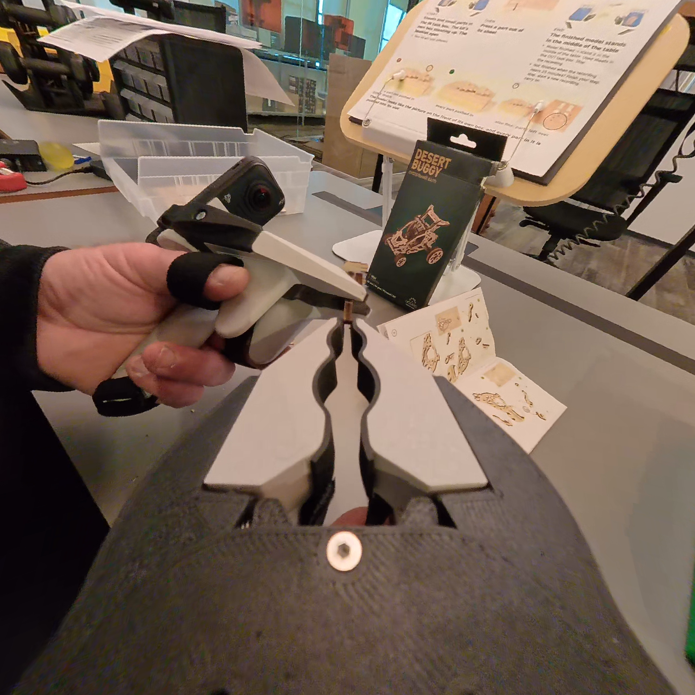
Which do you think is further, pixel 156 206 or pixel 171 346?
pixel 156 206

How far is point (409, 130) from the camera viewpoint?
369 mm

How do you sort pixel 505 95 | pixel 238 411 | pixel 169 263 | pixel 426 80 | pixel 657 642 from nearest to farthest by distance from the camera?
pixel 238 411, pixel 169 263, pixel 657 642, pixel 505 95, pixel 426 80

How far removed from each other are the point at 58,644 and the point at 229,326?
4.75 inches

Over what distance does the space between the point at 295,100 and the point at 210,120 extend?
5.529 m

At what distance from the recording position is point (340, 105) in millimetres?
3045

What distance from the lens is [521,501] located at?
0.199 feet

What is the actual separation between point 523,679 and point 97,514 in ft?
0.813

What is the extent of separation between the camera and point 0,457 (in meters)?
0.200

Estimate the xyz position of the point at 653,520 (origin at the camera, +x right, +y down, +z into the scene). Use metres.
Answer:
(0.250, 0.142, 0.238)

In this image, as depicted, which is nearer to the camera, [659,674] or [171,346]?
[659,674]

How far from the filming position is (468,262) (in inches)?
21.80

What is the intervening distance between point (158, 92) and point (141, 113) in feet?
0.402

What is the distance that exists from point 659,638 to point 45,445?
0.427 meters

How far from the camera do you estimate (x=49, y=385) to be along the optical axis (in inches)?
6.65

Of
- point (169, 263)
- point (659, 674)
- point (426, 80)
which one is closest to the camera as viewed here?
point (659, 674)

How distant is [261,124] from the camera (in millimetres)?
4477

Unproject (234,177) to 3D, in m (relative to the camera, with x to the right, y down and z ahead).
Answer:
(-0.085, -0.128, 0.223)

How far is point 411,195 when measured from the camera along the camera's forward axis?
1.153ft

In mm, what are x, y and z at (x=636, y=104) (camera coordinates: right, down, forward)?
(293, -245, 297)

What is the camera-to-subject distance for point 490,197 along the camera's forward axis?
2.295 meters

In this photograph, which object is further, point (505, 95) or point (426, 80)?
point (426, 80)

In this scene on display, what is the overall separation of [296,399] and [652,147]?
2.453 meters
